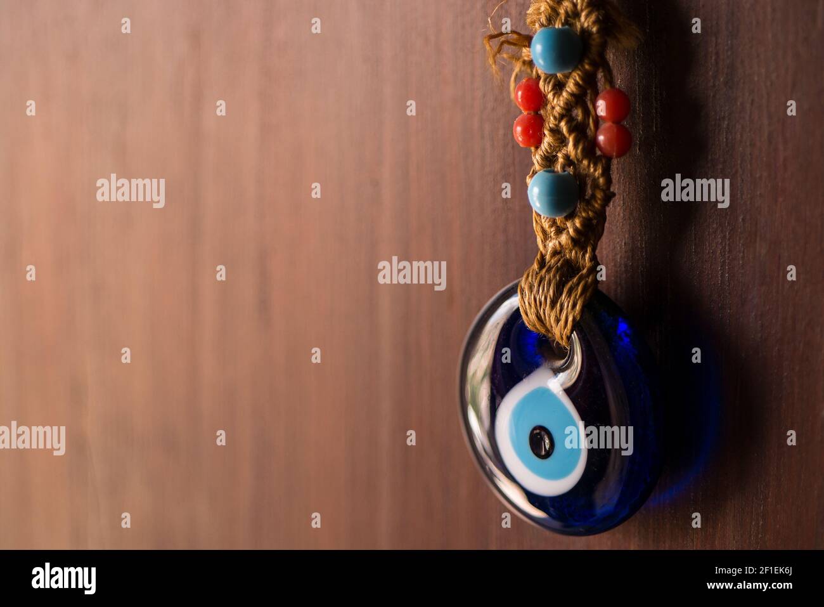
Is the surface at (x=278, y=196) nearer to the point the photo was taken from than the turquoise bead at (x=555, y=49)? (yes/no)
no
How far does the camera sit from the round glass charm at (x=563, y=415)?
19.8 centimetres
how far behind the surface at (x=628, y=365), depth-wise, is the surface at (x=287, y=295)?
4.5 centimetres
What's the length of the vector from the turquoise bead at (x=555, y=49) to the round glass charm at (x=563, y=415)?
6.8 centimetres
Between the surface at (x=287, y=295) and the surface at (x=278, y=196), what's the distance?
2.3 centimetres
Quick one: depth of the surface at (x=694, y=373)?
20.6 centimetres
